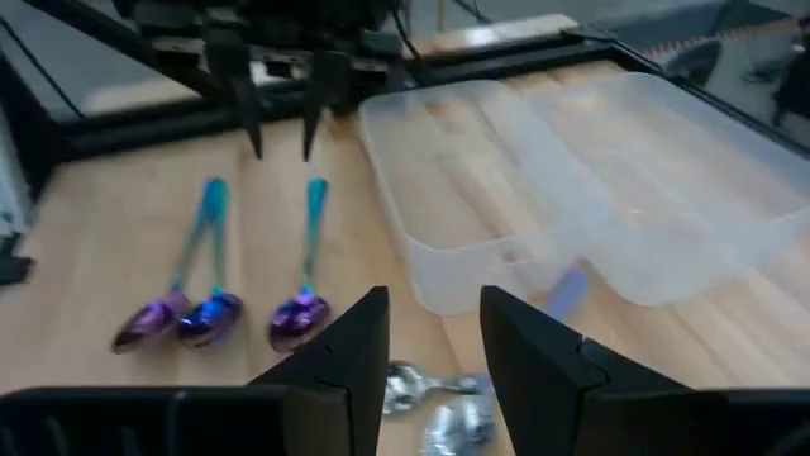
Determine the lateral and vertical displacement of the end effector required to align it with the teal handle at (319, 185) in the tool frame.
To line the gripper up with the teal handle at (319, 185) in its own frame, it should move 9.5 cm to the left and 4.9 cm down.

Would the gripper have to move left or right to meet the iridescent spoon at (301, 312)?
Left for the iridescent spoon at (301, 312).

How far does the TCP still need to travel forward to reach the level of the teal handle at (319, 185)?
31.3 cm or so.

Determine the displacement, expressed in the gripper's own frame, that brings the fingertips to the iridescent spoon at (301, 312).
It's 8.3 cm to the left, 10.4 cm down and 16.1 cm forward in the gripper's frame.

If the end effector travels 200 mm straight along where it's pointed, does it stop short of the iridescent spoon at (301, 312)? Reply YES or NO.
NO

